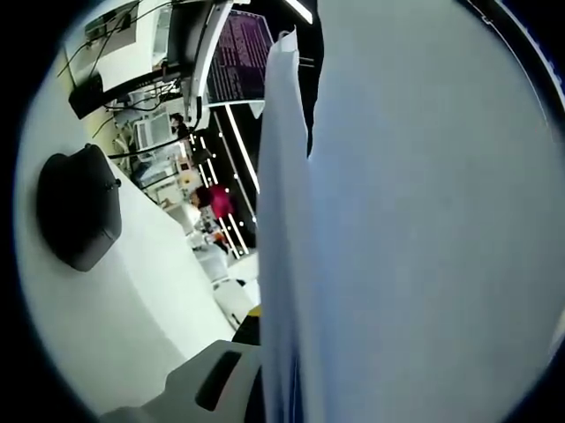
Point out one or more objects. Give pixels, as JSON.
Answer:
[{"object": "papers", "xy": [416, 229]}, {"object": "white desk", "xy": [106, 317]}]

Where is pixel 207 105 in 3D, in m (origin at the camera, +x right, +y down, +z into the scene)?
(-0.166, -0.195, 0.268)

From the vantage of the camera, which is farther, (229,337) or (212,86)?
(229,337)

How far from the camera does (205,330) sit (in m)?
0.24

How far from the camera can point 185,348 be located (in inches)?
4.74

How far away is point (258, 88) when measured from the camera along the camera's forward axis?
1.119 feet

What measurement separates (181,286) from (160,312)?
177 mm

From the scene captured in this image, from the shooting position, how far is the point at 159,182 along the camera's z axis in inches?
108.10

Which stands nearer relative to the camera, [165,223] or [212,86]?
[212,86]

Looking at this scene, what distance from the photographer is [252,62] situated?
12.63 inches

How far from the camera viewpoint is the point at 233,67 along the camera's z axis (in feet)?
0.95

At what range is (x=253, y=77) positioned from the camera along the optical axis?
0.33m

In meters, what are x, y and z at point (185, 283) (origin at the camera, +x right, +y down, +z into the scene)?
(-0.242, 0.153, 0.327)

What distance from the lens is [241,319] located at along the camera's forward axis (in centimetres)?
78.4

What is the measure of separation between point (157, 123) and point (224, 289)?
7.429 ft

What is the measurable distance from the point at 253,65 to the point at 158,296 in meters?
0.47

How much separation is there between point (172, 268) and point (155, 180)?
3341 millimetres
